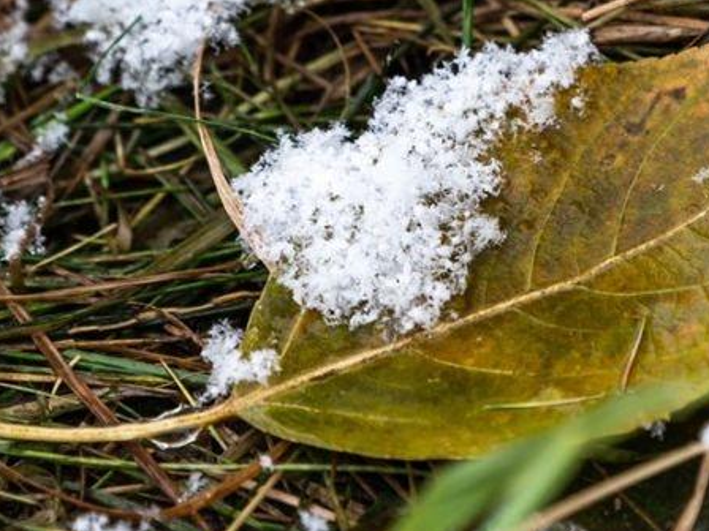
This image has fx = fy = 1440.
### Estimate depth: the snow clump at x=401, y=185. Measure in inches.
Somewhere near 4.7 in.

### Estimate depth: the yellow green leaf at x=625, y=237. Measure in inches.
Somewhere near 4.5 in.

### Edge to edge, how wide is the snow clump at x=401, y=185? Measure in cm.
I'd say 1.6 cm.

